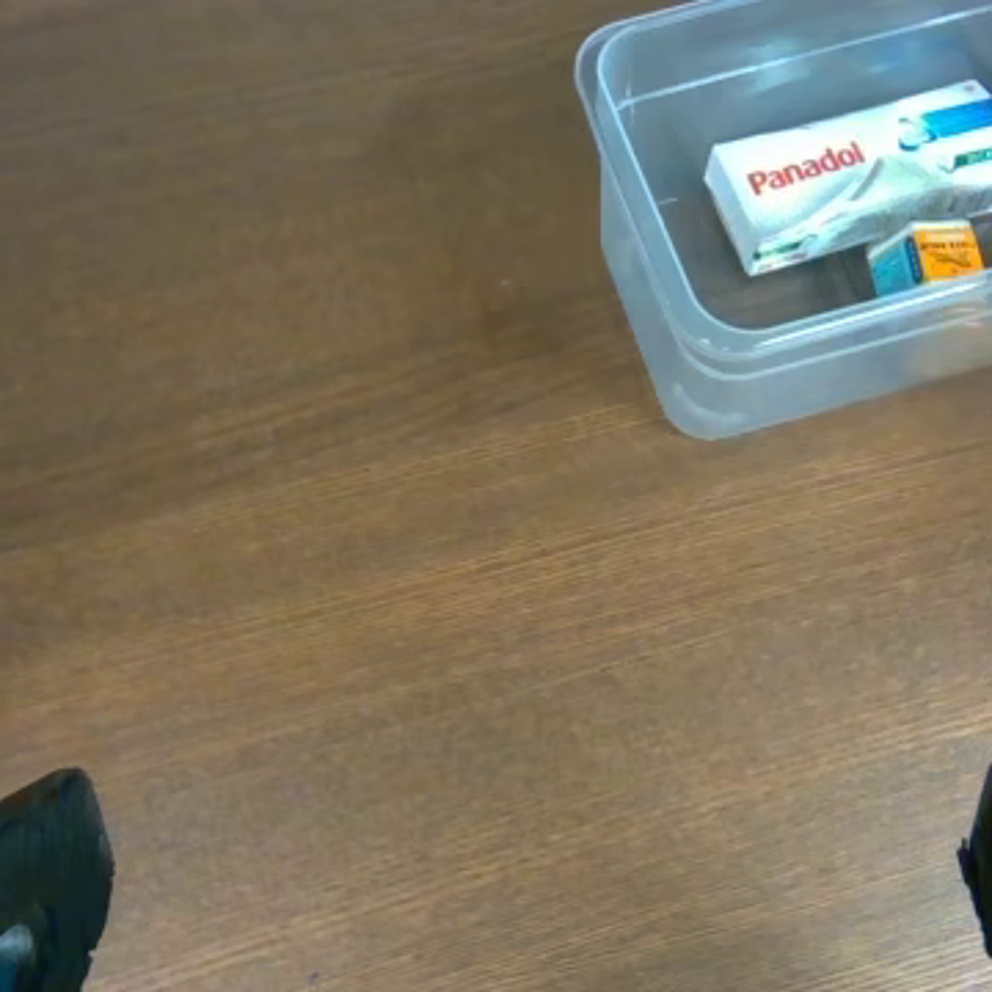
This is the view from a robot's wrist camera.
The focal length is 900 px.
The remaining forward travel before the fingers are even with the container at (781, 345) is 19.9 cm.
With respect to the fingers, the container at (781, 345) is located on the right.
